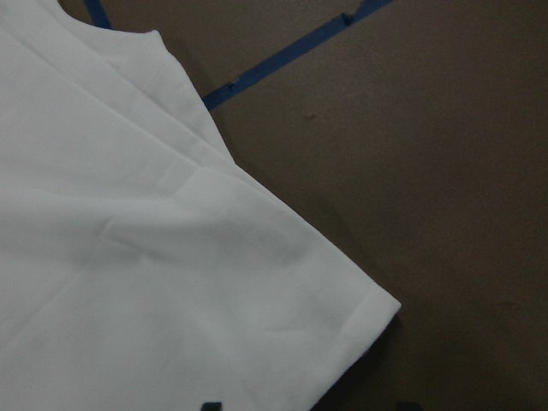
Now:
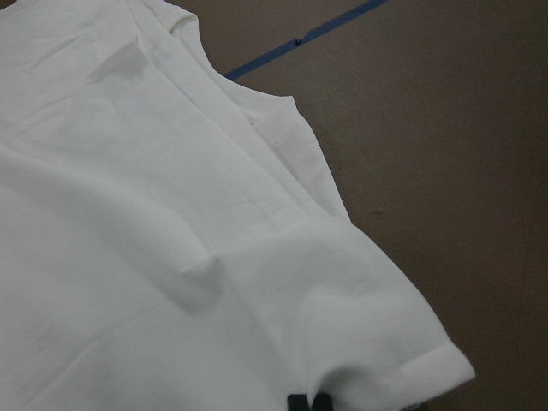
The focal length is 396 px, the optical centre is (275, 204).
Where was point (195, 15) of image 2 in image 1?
out of view
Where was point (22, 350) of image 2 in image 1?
out of view
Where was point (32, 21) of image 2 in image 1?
out of view
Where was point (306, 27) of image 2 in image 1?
out of view
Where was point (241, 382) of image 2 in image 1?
out of view
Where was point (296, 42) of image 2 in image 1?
[345, 19]
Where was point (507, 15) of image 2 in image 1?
out of view
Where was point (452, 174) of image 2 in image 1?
out of view
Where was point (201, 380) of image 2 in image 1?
out of view
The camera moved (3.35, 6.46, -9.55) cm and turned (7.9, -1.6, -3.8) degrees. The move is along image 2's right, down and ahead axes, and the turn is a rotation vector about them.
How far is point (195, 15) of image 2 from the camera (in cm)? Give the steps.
In image 1: out of view, so can't triangulate
Depth ≈ 36.7 cm
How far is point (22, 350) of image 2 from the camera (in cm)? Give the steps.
In image 1: out of view, so can't triangulate
Depth ≈ 25.6 cm
